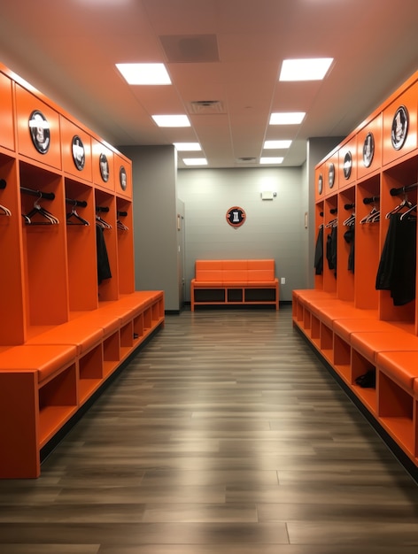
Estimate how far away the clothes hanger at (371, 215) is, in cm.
414.8
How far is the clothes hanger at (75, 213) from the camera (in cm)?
432.8
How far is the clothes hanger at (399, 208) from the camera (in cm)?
345.9
